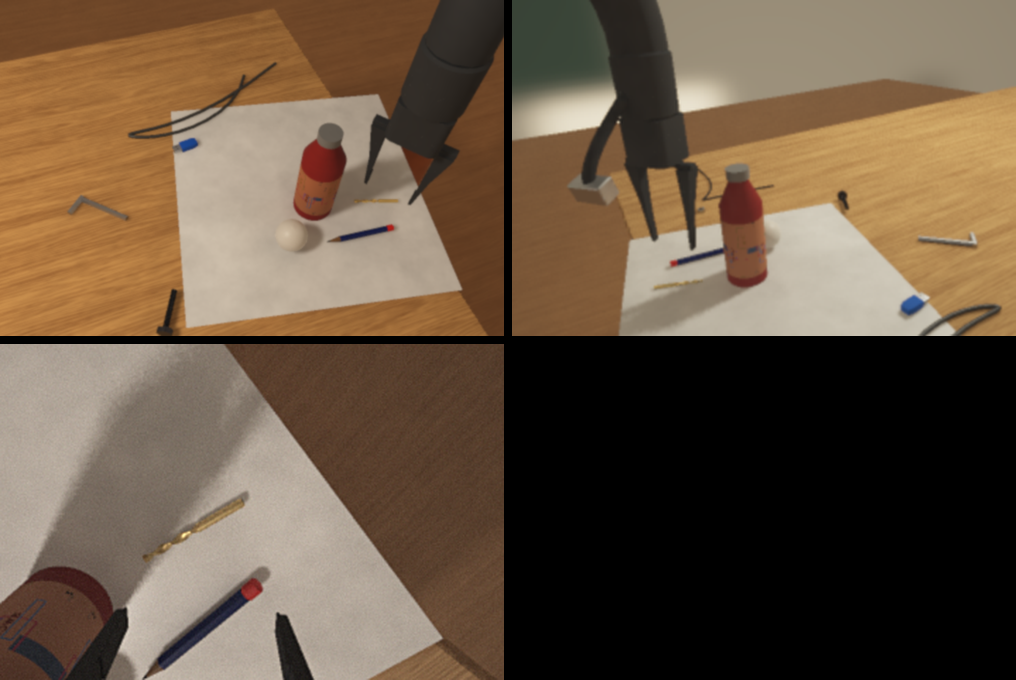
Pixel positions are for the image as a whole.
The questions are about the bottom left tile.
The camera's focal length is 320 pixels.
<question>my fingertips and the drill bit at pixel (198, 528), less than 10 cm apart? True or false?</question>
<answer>true</answer>
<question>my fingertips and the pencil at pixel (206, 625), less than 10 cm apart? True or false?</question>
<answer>true</answer>
